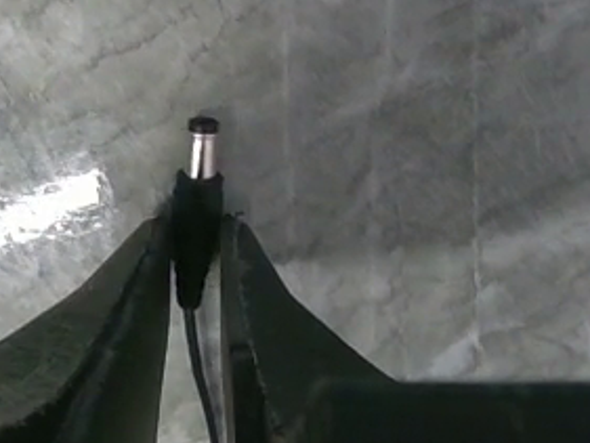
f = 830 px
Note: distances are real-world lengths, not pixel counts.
- dist point column 26, row 158 to point column 57, row 307: 49 mm
- estimated depth of point column 43, row 326: 95 mm
- dist point column 43, row 273 to point column 267, row 99: 55 mm
- point column 267, row 99 depth (from camera): 138 mm
